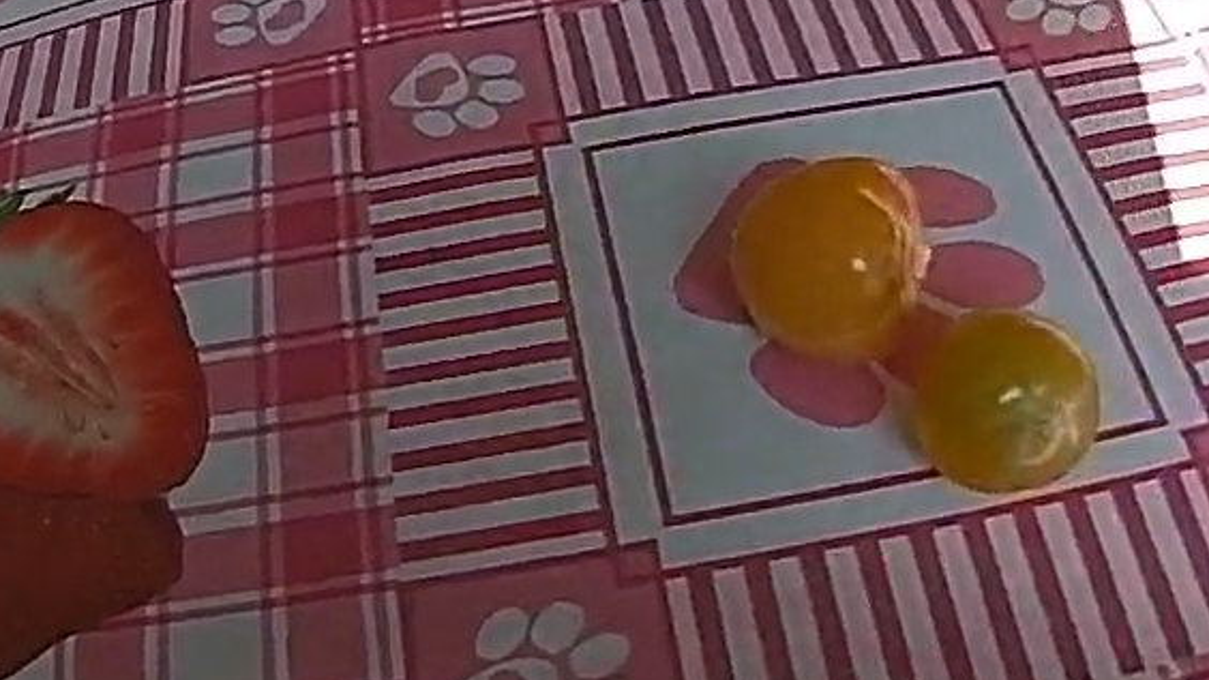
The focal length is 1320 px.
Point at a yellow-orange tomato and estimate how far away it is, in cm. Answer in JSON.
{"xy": [822, 245], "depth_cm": 14.7}
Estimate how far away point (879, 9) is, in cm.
19.4
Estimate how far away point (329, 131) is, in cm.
19.3
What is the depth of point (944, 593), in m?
0.142
